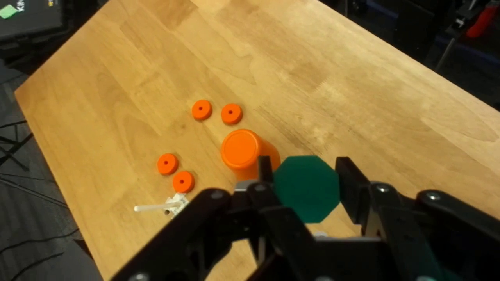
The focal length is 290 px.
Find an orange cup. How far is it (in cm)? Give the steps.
Position in the image: (245, 146)
Edges: (230, 168), (266, 140)
Size in the image = sqrt((266 - 230)**2 + (168 - 140)**2) = 46 px
Actual size ~ 6.2 cm
Depth = focal length * actual size / size in the image = 290 * 6.2 / 46 = 39.1 cm
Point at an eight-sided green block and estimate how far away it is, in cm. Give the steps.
Position in the image: (306, 178)
Edges: (281, 164), (333, 208)
Size in the image = sqrt((333 - 281)**2 + (208 - 164)**2) = 68 px
Actual size ~ 3.8 cm
Depth = focal length * actual size / size in the image = 290 * 3.8 / 68 = 16.2 cm
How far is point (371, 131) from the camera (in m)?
0.418
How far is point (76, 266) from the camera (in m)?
0.782
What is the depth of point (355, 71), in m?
0.453
